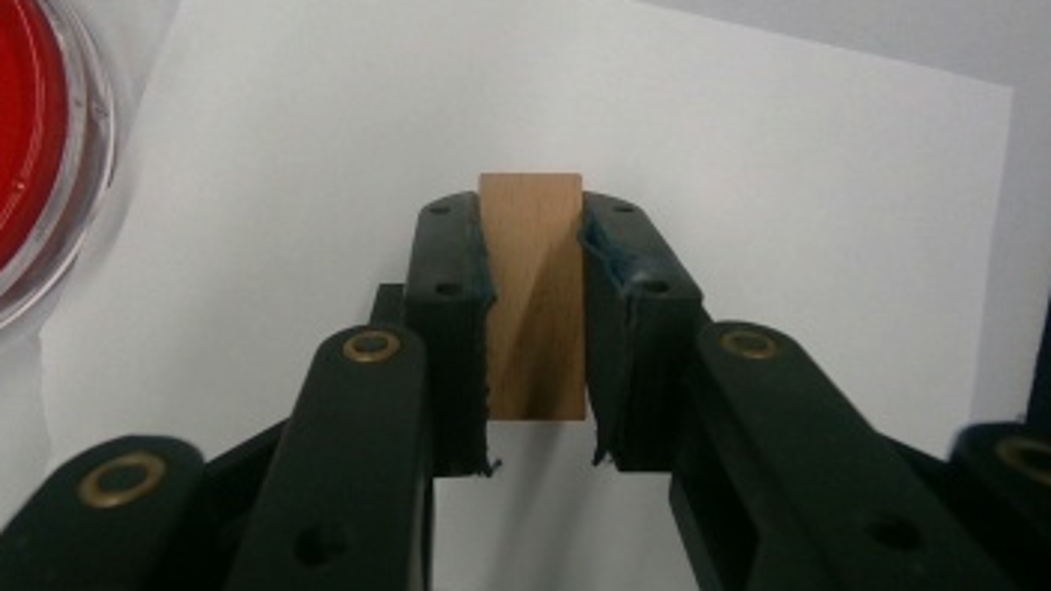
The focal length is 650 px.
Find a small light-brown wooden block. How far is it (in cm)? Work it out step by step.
Pixel: (529, 201)
Endpoints: (530, 173), (536, 418)
Apparent span = sqrt((536 - 530)^2 + (418 - 173)^2) = 245 px
True span: about 3.8 cm
Depth = focal length * true span / apparent span = 650 * 3.8 / 245 = 10.1 cm
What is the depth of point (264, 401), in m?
0.112
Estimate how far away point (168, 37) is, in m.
0.119
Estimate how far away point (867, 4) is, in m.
0.120
